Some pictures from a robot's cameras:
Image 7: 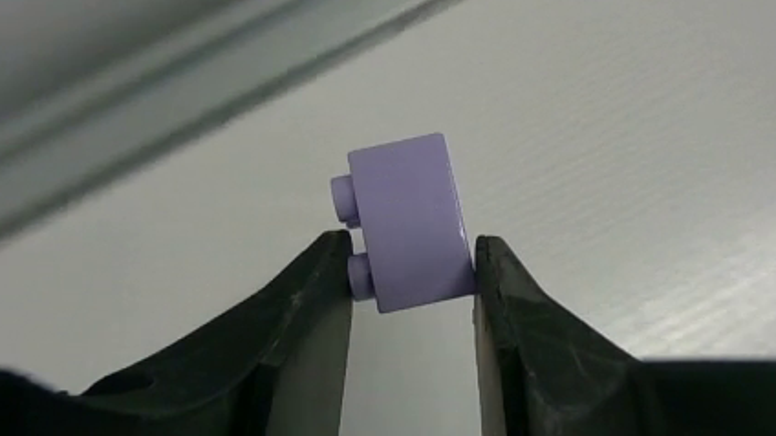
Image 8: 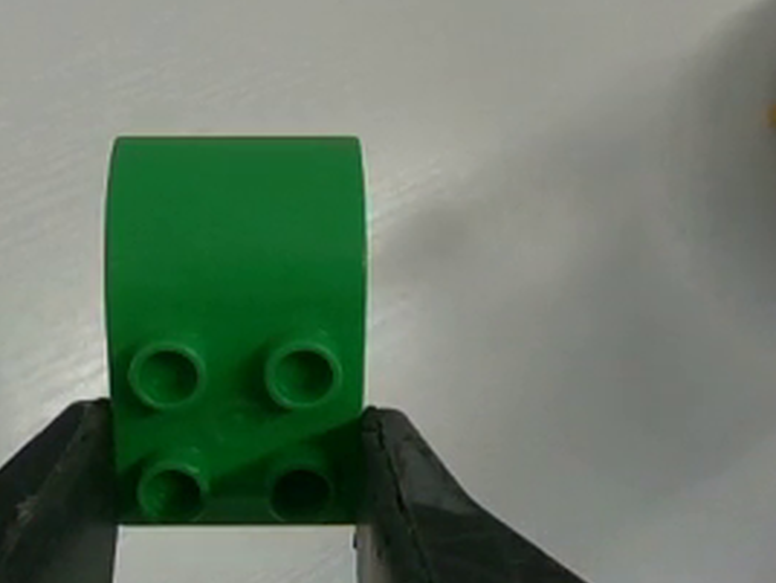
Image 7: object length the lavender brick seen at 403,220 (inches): 1.2
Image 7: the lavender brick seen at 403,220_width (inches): 0.7
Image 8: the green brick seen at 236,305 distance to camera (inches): 5.2
